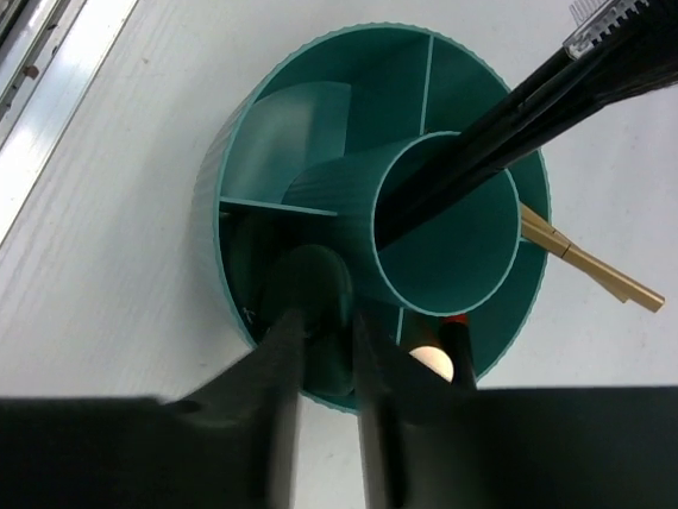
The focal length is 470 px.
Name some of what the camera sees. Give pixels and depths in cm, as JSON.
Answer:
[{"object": "tan brush", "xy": [594, 269], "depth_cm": 20.3}, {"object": "dark green round compact", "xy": [309, 277], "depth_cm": 14.8}, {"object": "bowl", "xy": [214, 186], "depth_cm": 15.0}]

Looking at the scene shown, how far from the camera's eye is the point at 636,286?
0.19 metres

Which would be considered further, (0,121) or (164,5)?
(164,5)

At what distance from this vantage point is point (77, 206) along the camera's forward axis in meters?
0.21

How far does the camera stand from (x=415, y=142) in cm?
15.4

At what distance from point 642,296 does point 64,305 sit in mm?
249

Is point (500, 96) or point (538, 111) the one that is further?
point (500, 96)

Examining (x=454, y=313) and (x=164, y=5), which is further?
(x=164, y=5)

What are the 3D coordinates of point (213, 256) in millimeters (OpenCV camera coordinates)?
(-41, 1, 154)

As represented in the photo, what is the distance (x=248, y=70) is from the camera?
0.24m

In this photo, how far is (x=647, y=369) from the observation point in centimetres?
39.9

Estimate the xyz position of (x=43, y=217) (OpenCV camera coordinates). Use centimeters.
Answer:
(-13.4, -1.7, 20.8)

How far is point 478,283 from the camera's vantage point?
17.3cm

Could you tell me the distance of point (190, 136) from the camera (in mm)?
232

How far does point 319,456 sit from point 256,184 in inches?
6.35

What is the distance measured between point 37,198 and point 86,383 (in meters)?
0.09

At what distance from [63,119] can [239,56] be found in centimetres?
9.0

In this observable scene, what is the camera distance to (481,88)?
7.87 inches
